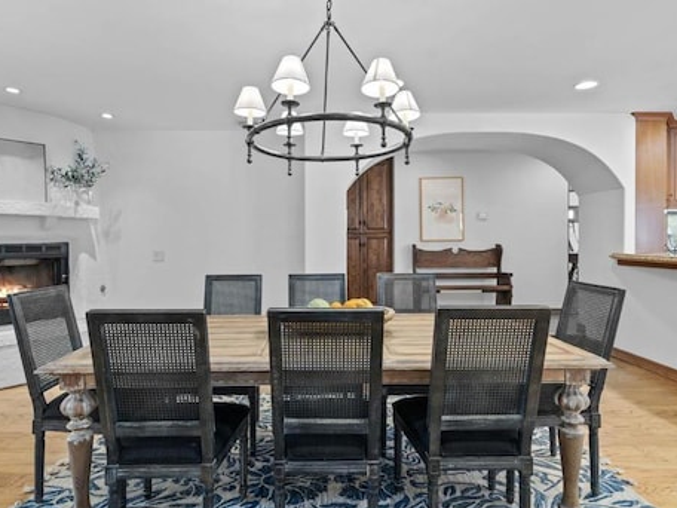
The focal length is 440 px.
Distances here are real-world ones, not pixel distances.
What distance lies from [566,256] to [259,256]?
431cm

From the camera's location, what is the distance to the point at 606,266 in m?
4.36

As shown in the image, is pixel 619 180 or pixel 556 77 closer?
pixel 556 77

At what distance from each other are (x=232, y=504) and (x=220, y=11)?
2352mm

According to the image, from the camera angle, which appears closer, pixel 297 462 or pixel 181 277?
pixel 297 462

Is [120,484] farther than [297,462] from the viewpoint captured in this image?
Yes

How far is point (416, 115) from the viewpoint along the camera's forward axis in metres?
2.17

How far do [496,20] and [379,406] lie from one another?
208cm

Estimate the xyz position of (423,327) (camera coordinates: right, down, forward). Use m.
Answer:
(0.43, 0.37, 2.24)

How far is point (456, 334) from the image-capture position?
4.81 ft

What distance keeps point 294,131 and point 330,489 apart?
73.5 inches

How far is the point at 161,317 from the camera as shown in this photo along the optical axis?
4.53 feet

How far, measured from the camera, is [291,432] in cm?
153

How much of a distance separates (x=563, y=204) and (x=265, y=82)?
4782 mm

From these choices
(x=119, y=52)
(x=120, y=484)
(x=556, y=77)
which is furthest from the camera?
(x=556, y=77)

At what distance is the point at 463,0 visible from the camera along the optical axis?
2.13 meters

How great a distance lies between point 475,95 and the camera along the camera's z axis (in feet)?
11.6

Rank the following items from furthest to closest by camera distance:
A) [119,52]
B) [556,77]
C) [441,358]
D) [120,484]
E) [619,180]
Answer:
[619,180] > [556,77] > [119,52] > [120,484] > [441,358]

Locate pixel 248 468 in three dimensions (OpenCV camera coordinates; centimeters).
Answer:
(-45, 106, 216)

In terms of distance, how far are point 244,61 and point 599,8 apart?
202 centimetres

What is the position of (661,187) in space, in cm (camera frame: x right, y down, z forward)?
(300, -62, 416)

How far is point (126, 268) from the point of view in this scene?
4551 mm

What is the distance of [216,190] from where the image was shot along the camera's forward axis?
4.55 metres
